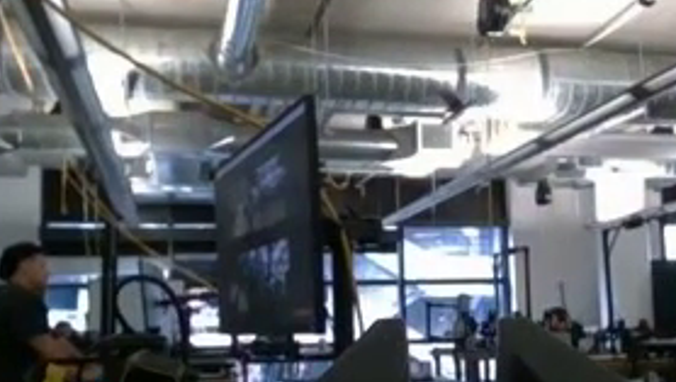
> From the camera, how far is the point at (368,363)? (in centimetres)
Depth: 8.8 cm.
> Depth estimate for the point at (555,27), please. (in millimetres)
The depth is 4291 mm.
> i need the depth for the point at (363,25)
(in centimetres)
425.7 cm, roughly.
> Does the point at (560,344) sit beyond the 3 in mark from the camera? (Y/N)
Y
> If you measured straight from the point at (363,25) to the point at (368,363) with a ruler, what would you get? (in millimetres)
Approximately 4268 mm.
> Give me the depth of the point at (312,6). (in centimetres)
405.6 cm.
